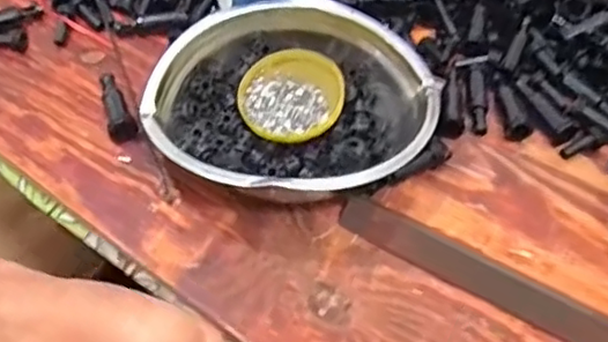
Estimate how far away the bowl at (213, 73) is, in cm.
53.5
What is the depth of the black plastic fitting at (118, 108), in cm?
56.1
